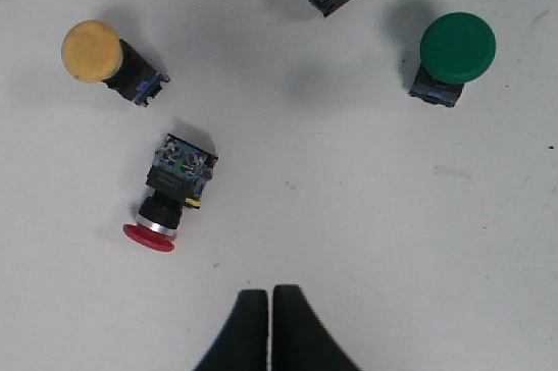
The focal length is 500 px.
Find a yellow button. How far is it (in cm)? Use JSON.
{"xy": [91, 45], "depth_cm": 30.5}
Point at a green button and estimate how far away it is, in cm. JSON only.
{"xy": [458, 43], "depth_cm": 26.7}
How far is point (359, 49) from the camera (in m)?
0.35
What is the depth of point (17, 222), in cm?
39.9
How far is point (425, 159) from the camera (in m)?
0.34
